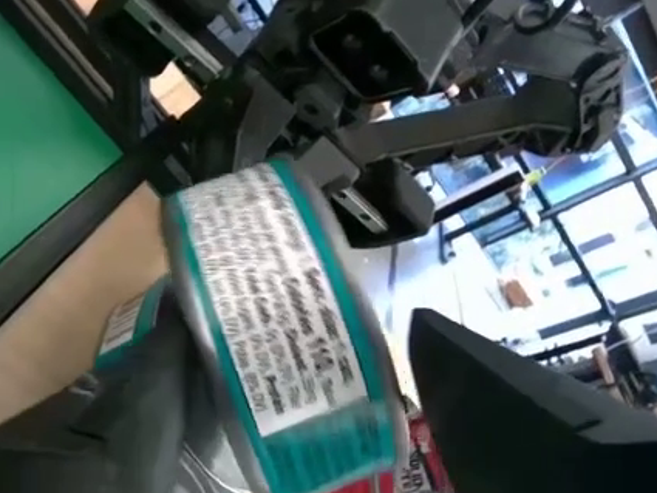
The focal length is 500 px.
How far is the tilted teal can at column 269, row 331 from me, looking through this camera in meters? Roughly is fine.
0.09 m.
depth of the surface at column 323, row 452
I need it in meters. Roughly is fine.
0.09 m.
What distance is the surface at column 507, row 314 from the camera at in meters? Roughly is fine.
4.40 m.
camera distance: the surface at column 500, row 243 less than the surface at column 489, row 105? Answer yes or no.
No.
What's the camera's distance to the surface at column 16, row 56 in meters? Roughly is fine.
0.38 m.
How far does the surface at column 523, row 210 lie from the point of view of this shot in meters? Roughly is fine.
4.13 m.
